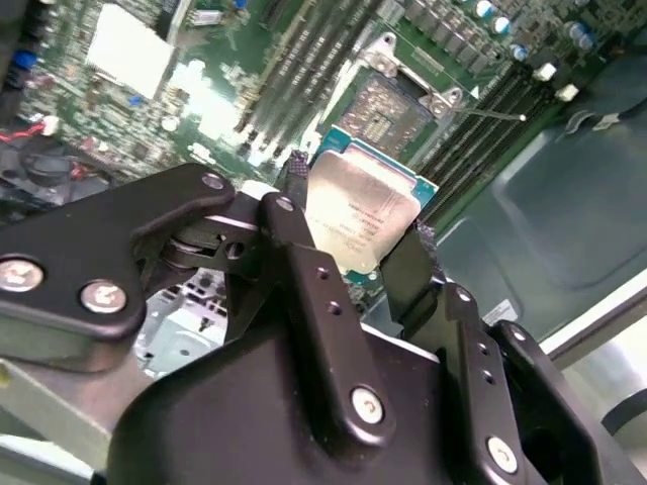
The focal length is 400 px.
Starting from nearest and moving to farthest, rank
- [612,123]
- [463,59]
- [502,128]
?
[612,123]
[463,59]
[502,128]

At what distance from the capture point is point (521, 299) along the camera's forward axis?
20.8 centimetres

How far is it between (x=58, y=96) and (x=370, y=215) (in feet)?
0.839

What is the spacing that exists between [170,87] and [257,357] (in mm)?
252

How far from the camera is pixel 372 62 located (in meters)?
0.251

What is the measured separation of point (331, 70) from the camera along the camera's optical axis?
256mm

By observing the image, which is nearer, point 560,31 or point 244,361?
point 244,361

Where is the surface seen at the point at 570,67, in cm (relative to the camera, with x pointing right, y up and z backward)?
(15.5, 10.8, -24.6)

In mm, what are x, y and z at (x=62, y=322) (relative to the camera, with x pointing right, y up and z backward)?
(-36, -11, -55)

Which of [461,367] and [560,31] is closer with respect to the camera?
[461,367]

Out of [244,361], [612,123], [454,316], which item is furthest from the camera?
[612,123]

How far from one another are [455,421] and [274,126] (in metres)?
0.238

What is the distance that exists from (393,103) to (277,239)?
0.201 m

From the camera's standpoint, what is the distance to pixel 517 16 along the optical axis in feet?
0.772

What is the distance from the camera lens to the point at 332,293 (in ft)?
0.269

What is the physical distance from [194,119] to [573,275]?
0.816 feet

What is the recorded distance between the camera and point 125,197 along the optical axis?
83 mm

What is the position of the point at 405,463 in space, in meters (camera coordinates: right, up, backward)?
(0.014, -0.036, -0.065)

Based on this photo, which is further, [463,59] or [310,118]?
[310,118]

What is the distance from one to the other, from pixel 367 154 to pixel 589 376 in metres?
0.302

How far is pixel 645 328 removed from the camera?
1.035ft

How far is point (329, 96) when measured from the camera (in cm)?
26.4

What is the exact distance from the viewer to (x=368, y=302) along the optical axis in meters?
0.351
